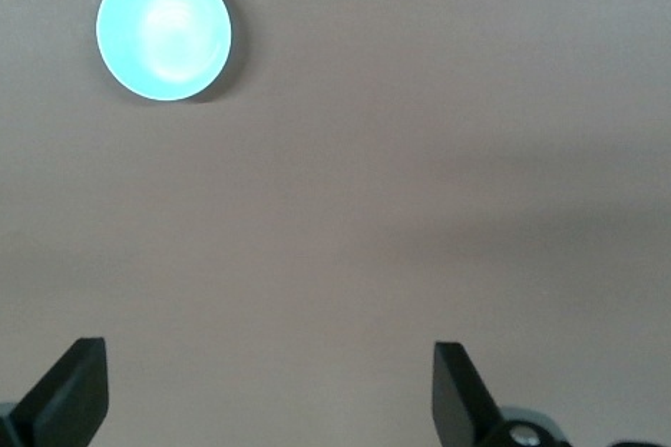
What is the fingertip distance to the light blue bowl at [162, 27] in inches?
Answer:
About 16.9 inches.
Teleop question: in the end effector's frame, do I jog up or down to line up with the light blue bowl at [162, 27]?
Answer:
Up.
